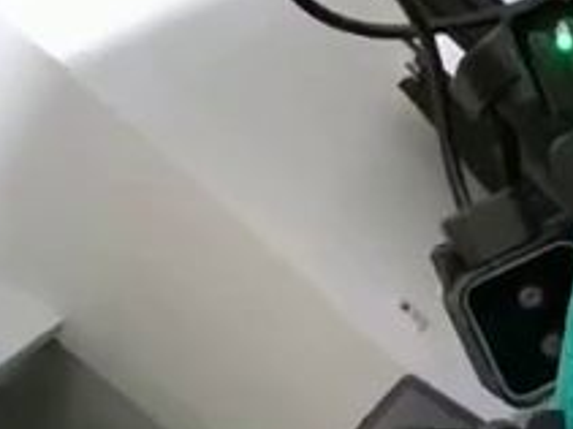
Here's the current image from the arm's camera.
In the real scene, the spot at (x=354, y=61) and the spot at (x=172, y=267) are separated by 105 centimetres, point to point.
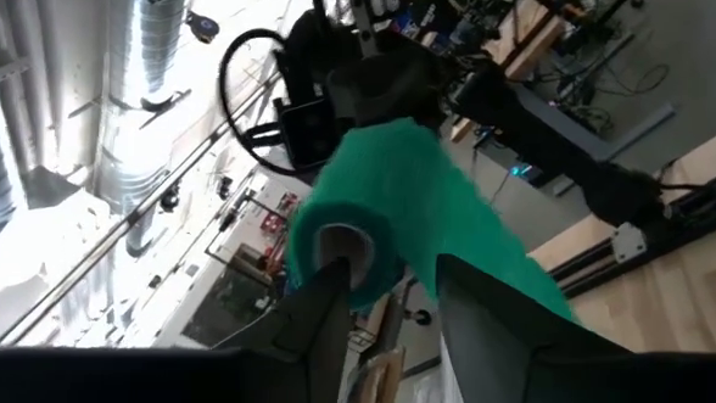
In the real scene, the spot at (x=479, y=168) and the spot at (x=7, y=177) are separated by 329 centimetres, point to point.
